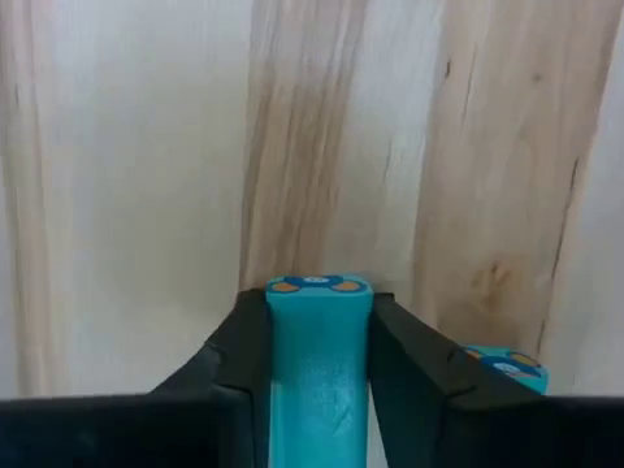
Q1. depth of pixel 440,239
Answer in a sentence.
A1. Looking through the camera, pixel 440,239 is about 10.0 cm away.

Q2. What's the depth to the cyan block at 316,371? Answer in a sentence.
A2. The camera sees the cyan block at 316,371 at a depth of 9.1 cm.

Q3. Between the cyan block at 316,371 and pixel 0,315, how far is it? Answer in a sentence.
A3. The distance of pixel 0,315 from the cyan block at 316,371 is about 7.4 cm.

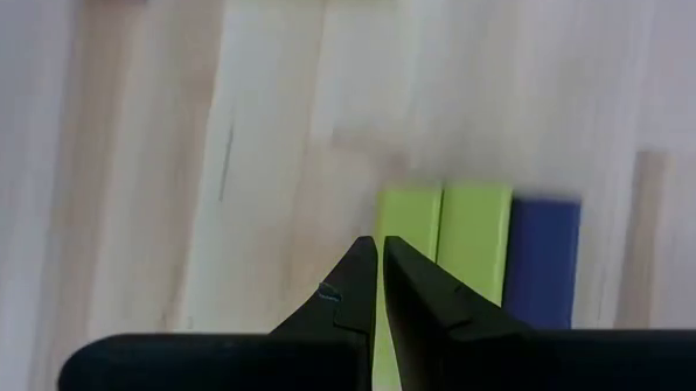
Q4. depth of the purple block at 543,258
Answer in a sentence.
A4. Looking through the camera, the purple block at 543,258 is about 13.8 cm away.

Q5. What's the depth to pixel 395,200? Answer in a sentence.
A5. The camera sees pixel 395,200 at a depth of 14.6 cm.

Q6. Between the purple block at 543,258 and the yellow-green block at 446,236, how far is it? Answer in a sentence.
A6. The distance of the yellow-green block at 446,236 from the purple block at 543,258 is about 3.6 cm.

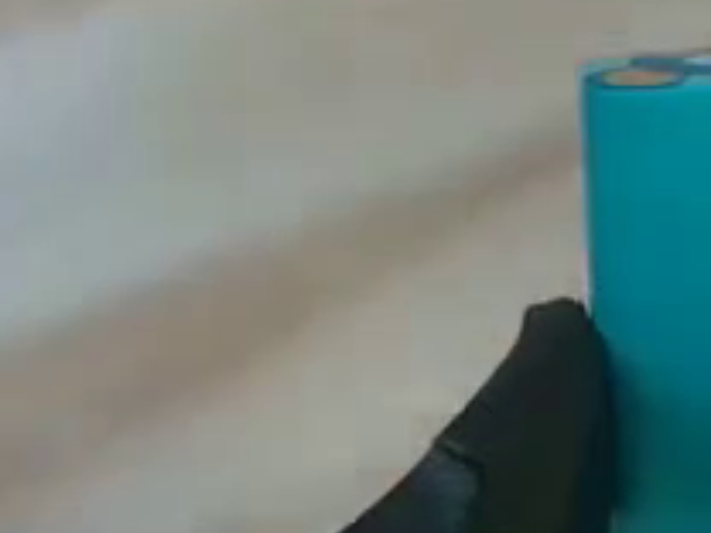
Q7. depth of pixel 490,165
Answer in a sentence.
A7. Looking through the camera, pixel 490,165 is about 18.7 cm away.

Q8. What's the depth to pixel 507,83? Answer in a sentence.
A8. The camera sees pixel 507,83 at a depth of 18.0 cm.

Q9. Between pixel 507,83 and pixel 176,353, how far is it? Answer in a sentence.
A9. The distance of pixel 176,353 from pixel 507,83 is about 7.5 cm.

